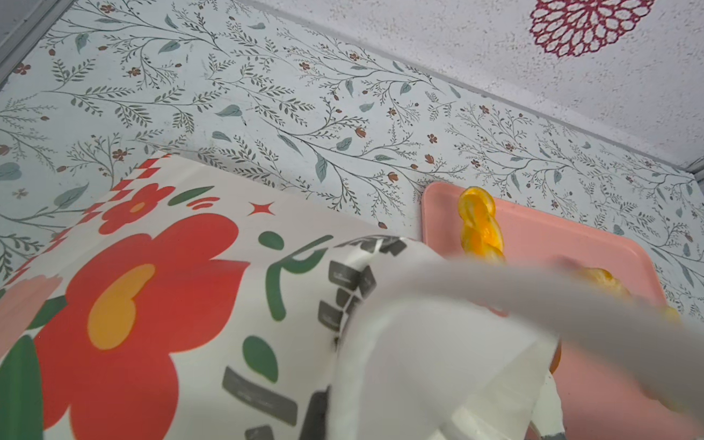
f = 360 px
**Question:** Tell me whether the surface at x=255, y=297 is closer to the camera than the surface at x=581, y=426. Yes or no?
**Answer:** yes

**Question:** Compared with the surface at x=671, y=417, is the surface at x=264, y=9 farther from the camera? Yes or no?
**Answer:** yes

**Question:** So how far away from us is the surface at x=645, y=42 in this picture? Answer in a sentence.
**Answer:** It's roughly 598 millimeters from the lens.

**Question:** Is the camera more than 40 millimeters away from the surface at x=565, y=296? Yes or no?
**Answer:** yes

**Question:** What's the distance to the surface at x=367, y=209 from the camera position? Tell me briefly.
**Answer:** Maybe 442 millimeters.

**Question:** Checking: how far is the surface at x=645, y=42 from the surface at x=565, y=296? Answer in a sentence.
**Answer:** My estimate is 739 millimeters.

**Question:** Measure the surface at x=367, y=209 to the surface at x=264, y=9, straight line. Tell me briefly.
**Answer:** Just about 363 millimeters.

**Question:** If you stretched a string from the surface at x=671, y=417 straight to the surface at x=255, y=297, how long would it be? Tell me briefly.
**Answer:** roughly 556 millimeters

